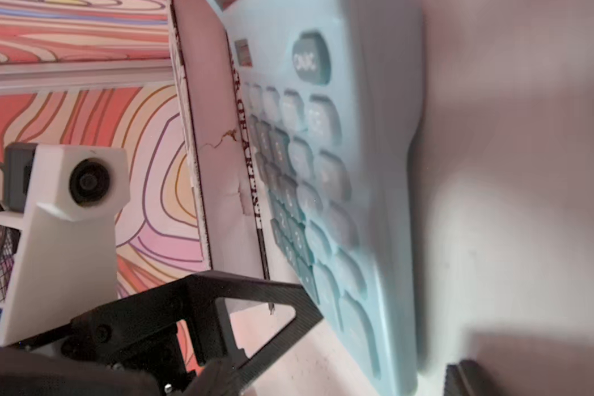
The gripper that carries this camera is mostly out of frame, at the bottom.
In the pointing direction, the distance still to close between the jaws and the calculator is 2.9 cm.
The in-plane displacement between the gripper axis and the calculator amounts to 0.8 cm left and 7.9 cm up.
